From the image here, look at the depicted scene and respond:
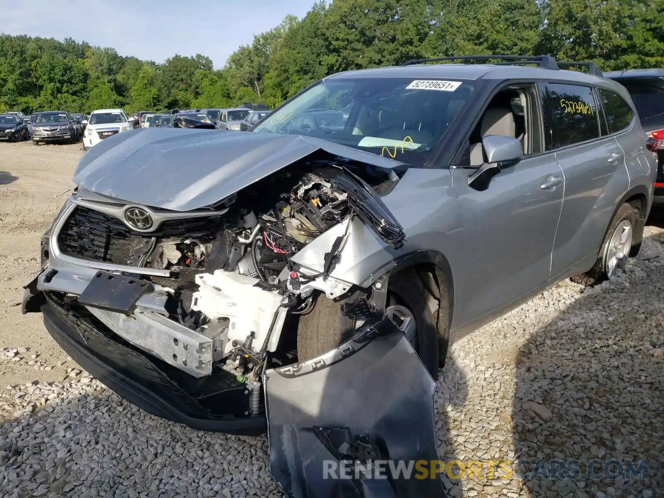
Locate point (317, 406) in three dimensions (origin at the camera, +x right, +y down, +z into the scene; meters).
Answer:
(-0.06, 0.70, 2.39)

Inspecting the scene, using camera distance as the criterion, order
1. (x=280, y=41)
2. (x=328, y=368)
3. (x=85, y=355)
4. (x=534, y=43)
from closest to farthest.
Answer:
(x=328, y=368)
(x=85, y=355)
(x=534, y=43)
(x=280, y=41)

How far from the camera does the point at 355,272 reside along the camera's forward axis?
2.38 meters

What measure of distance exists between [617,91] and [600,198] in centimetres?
128

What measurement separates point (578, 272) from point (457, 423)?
7.28 feet

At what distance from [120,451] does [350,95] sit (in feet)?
8.75

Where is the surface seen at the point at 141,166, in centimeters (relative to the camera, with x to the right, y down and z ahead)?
(-96, -42, 271)

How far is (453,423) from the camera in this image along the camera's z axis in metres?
3.10

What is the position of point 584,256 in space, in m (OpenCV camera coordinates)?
(2.11, 0.06, 4.51)

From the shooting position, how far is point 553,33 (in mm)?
31844

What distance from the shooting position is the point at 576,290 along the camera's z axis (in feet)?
16.8

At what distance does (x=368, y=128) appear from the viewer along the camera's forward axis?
3.54 m

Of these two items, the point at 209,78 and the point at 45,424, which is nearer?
the point at 45,424

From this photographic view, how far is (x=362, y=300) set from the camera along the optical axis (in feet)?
8.05

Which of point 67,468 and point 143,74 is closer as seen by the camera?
point 67,468

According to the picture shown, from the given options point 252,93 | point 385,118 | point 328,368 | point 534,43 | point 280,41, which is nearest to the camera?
point 328,368

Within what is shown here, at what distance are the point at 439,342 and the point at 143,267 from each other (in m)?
1.68

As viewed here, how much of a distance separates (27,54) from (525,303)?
69684mm

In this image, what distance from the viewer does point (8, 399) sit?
3.17 meters

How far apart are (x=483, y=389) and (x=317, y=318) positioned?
1.51 meters

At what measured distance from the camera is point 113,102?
185 ft

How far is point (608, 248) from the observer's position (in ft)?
16.3

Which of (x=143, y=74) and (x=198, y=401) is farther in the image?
(x=143, y=74)
